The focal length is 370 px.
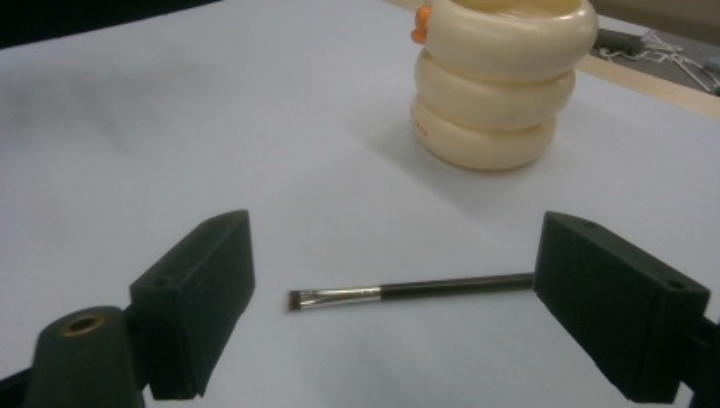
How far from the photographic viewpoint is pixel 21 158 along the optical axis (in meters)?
0.276

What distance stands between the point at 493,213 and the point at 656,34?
2424 mm

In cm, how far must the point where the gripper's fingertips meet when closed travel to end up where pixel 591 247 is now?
5.3

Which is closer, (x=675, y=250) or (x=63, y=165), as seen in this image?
(x=675, y=250)

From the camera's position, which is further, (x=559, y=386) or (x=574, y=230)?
(x=559, y=386)

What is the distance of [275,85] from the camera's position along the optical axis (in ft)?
1.154

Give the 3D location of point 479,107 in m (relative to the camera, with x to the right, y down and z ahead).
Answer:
(0.073, -0.058, 0.222)

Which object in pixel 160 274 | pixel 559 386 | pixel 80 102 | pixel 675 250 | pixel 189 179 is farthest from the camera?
pixel 80 102

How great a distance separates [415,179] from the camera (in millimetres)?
259

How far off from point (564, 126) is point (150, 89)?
0.374 meters

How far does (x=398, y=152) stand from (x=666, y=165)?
196mm

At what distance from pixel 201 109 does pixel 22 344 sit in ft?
0.693

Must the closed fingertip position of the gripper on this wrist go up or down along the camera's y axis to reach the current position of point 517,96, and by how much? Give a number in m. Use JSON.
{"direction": "up", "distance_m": 0.069}

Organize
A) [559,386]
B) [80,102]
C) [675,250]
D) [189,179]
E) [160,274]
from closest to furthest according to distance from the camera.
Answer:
[160,274], [559,386], [675,250], [189,179], [80,102]

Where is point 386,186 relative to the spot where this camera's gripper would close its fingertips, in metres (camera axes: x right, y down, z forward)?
(0.010, -0.019, 0.142)

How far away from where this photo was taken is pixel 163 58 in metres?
0.394

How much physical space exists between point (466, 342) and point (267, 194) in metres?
0.153

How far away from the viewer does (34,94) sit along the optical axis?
342mm

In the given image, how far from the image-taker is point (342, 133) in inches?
11.71

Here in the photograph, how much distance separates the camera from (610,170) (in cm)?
26.4

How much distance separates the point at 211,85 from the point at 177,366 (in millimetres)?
337

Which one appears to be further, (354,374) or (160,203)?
(160,203)

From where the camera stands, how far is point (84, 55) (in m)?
0.400

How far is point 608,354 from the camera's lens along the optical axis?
0.076 m

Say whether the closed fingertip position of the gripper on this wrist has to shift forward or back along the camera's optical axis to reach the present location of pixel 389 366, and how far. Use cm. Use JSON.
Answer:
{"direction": "forward", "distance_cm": 5.8}

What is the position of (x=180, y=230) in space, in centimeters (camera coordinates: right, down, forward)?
(-11.0, 1.6, 22.7)

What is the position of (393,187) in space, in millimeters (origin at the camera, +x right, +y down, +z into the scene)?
(23, -11, 253)
